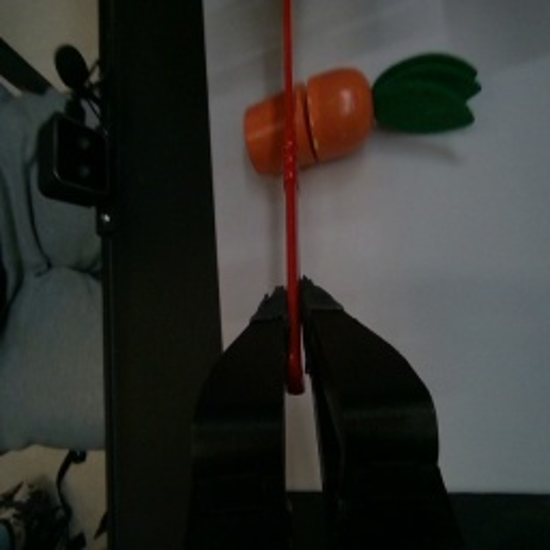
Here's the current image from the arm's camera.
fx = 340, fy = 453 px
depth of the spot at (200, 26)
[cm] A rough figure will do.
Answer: 26 centimeters
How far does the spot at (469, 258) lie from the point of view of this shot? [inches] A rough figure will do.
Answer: 7 inches
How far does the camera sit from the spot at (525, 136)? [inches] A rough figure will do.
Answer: 7 inches
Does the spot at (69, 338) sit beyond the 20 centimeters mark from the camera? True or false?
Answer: true
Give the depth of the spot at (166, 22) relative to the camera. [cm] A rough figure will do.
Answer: 27 centimeters
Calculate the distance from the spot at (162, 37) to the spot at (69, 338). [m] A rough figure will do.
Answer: 0.31 meters
